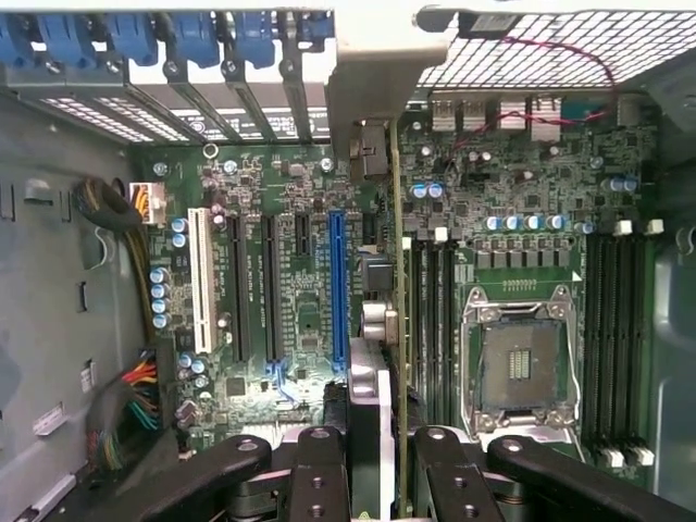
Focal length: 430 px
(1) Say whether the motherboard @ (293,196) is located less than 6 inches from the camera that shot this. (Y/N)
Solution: N
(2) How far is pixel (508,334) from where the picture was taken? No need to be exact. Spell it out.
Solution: Eleven inches
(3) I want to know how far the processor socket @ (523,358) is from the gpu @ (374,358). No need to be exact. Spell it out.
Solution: Seven inches
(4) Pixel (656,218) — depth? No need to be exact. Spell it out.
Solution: Eleven inches
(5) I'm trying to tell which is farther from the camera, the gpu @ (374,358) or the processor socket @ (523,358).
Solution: The processor socket
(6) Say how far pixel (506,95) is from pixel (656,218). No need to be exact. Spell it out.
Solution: Five inches
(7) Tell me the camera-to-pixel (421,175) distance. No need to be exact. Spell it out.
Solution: Ten inches
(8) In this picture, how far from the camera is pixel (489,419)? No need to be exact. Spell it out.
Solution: Eleven inches
